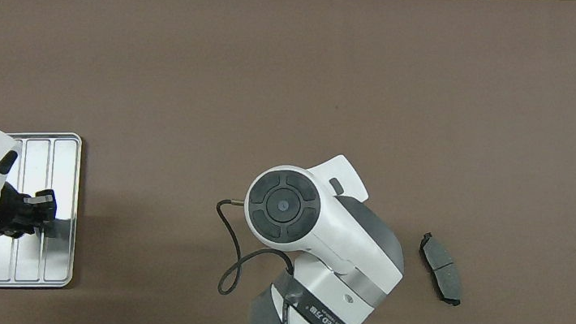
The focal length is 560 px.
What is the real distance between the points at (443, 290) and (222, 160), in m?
0.40
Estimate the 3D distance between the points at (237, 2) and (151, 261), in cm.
44.7
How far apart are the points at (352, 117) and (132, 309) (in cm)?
45.7
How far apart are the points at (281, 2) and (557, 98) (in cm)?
48.2
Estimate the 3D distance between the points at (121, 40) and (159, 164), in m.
0.22
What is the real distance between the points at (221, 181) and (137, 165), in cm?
13.8
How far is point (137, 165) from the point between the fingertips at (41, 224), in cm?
16.9
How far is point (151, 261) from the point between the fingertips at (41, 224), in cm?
17.6
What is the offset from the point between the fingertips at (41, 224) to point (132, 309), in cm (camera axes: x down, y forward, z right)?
13.1, -0.3, 14.1
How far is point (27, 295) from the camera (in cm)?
85.2
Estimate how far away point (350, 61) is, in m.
0.92
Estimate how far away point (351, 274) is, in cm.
54.7
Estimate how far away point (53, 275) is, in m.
0.85
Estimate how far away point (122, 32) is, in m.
0.92
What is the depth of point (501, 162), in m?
0.89
